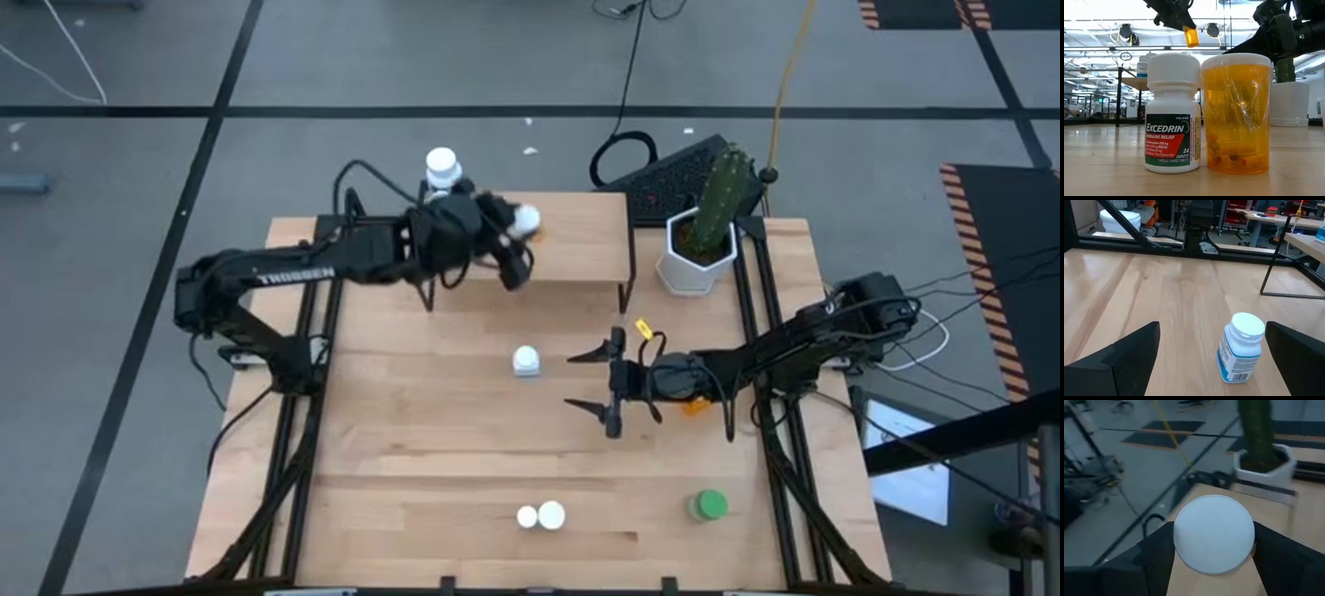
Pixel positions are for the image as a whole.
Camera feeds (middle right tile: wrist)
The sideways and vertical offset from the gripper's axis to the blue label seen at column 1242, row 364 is 1.7 inches to the right and 3.5 inches down.
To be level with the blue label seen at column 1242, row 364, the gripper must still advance 2.7 inches.
